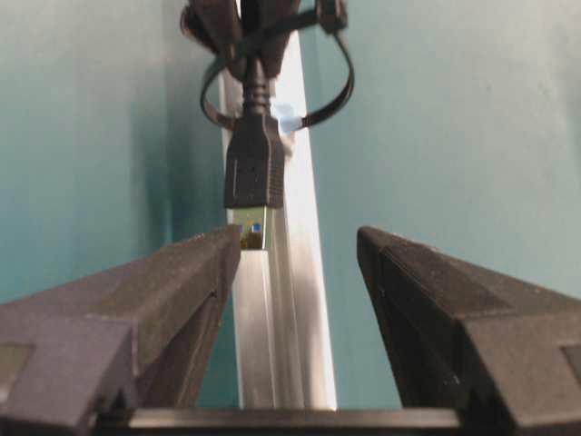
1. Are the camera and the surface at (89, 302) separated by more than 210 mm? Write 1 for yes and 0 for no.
0
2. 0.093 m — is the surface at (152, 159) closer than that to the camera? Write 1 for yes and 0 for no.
0
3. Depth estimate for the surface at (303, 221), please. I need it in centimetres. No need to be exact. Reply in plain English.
The surface at (303, 221) is at a depth of 19 cm.
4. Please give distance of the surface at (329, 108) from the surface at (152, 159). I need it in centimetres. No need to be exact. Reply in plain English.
A string stretched from the surface at (329, 108) to the surface at (152, 159) would measure 8 cm.
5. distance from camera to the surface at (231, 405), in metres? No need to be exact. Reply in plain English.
The surface at (231, 405) has a depth from the camera of 0.20 m.
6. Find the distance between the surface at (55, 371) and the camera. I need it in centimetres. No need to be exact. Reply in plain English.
From the lens, the surface at (55, 371) is about 7 cm away.
